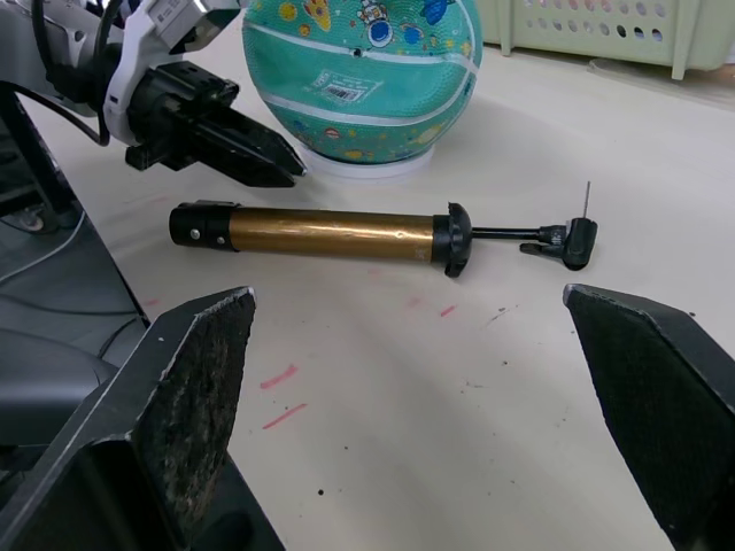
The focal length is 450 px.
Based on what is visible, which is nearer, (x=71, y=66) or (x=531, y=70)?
(x=71, y=66)

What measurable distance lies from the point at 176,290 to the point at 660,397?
0.852ft

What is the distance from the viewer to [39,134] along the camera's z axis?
0.444 metres

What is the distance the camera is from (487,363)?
223 mm

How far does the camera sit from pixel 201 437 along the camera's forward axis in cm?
7.2

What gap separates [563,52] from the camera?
55.6cm

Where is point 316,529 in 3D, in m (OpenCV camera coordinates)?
(-0.021, 0.101, 0.174)

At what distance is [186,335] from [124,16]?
0.926ft

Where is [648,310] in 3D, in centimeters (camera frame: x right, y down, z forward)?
(4.8, 0.7, 7.6)

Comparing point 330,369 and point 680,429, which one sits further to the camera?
point 330,369

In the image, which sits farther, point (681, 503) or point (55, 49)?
point (55, 49)

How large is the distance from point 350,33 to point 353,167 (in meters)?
0.092

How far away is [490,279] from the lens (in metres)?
0.264

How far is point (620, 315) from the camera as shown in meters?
0.081

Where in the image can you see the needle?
(587, 198)

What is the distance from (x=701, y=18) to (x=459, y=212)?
1.260 ft

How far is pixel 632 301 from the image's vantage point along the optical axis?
3.24 inches

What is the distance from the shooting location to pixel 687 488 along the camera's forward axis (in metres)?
0.065
